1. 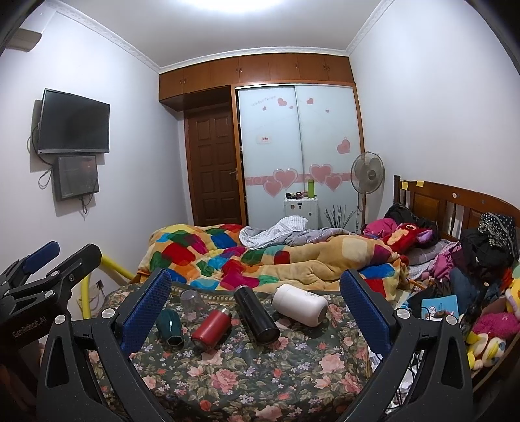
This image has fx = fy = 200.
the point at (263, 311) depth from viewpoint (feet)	1.5
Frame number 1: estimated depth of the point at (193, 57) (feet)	6.2
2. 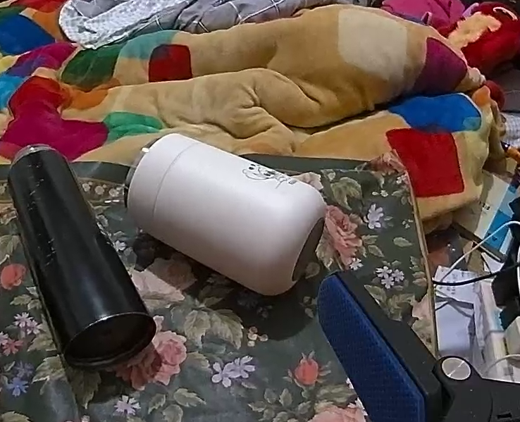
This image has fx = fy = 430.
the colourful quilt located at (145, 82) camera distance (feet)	2.4
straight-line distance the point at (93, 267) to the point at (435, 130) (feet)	1.7
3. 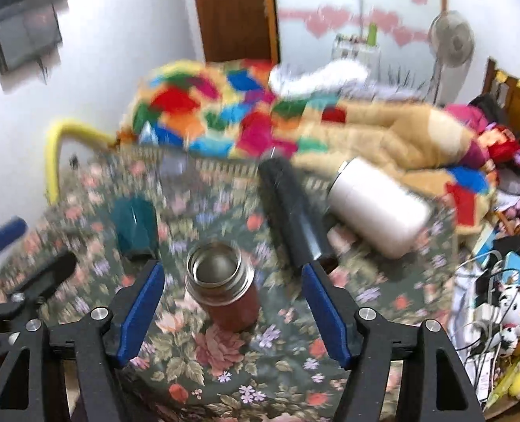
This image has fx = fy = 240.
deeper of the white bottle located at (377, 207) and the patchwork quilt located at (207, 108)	patchwork quilt
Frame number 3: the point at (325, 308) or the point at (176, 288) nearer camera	point at (325, 308)
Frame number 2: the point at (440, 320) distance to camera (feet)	1.7
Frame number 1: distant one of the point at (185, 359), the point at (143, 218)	point at (143, 218)
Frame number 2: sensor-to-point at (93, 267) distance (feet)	0.9
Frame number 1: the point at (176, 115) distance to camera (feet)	9.0
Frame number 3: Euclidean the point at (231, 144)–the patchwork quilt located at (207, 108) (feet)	0.8
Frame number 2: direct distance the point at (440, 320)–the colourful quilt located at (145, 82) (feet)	2.0
